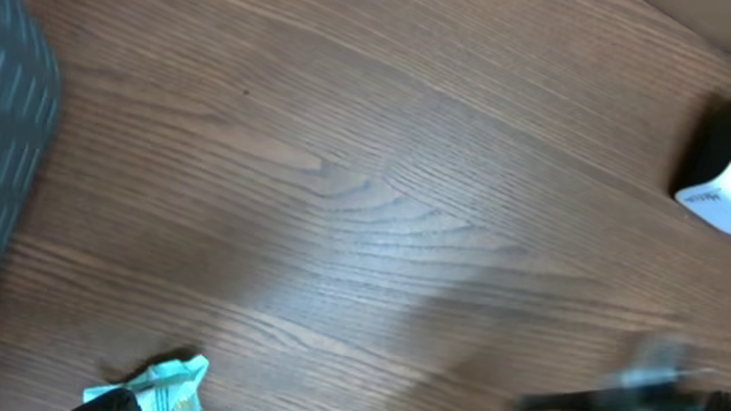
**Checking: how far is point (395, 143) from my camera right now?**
16.5 inches

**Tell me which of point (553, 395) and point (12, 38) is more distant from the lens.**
point (553, 395)

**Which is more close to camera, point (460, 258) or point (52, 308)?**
point (52, 308)

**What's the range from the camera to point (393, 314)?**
16.3 inches

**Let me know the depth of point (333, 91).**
16.2 inches

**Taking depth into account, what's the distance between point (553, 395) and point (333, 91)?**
12.6 inches

